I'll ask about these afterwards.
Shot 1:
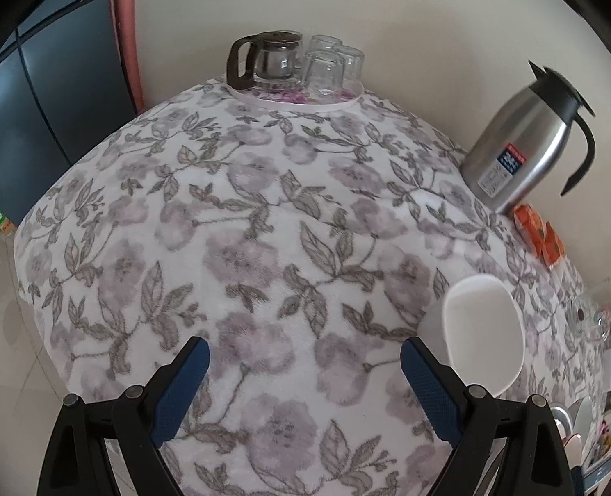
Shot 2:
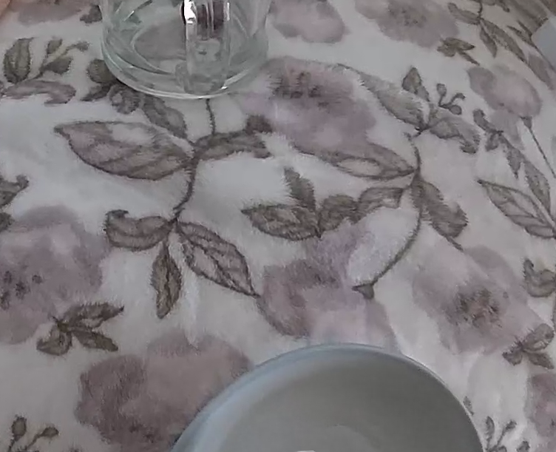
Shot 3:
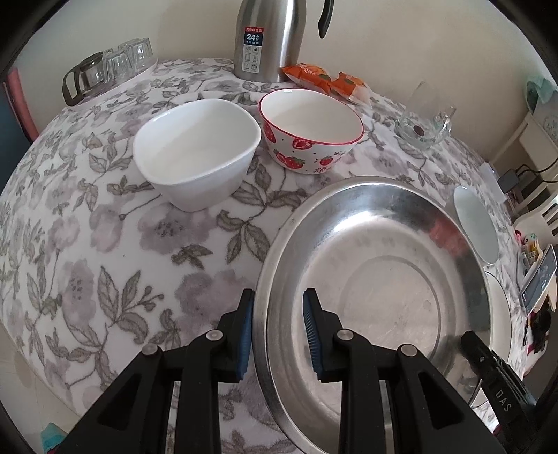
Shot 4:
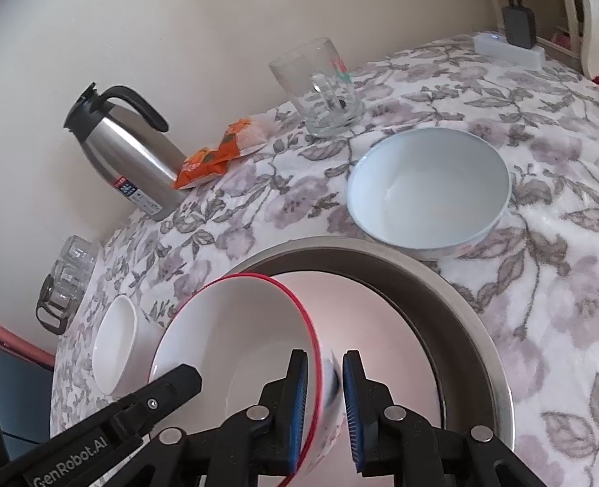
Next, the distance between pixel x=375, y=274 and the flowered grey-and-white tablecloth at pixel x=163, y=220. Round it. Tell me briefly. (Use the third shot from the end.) Roughly 0.09 metres.
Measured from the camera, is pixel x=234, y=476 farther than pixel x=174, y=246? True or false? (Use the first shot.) False
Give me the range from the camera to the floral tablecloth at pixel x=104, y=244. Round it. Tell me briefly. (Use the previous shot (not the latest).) Somewhere near 0.16 metres.
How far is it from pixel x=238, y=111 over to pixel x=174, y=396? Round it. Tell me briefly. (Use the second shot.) Estimated: 0.13 metres.
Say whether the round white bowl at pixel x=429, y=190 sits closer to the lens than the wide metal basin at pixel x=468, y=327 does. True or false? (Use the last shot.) False
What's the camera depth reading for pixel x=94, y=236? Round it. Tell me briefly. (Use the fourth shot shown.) Around 0.65 metres.
